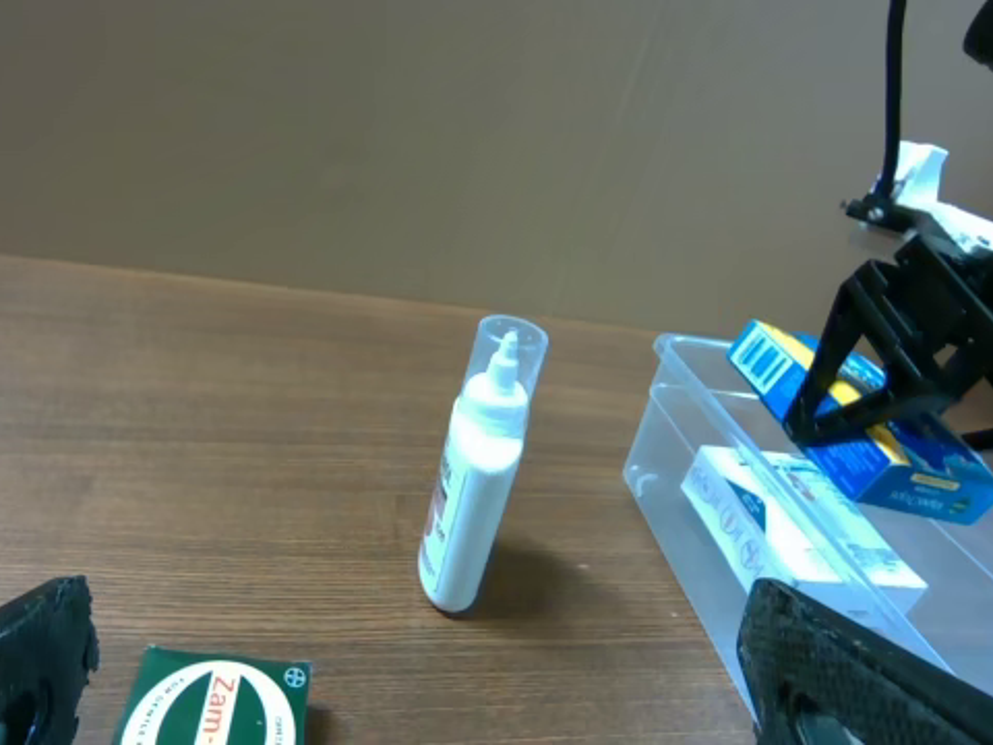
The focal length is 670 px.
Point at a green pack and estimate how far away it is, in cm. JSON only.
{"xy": [209, 700], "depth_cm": 22.7}
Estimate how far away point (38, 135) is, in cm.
50.2
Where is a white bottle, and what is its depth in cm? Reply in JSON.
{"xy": [491, 410], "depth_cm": 27.5}
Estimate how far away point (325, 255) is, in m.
0.59
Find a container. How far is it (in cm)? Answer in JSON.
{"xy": [991, 623], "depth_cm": 30.9}
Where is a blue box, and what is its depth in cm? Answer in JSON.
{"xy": [909, 468], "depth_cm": 29.9}
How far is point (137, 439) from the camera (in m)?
0.38
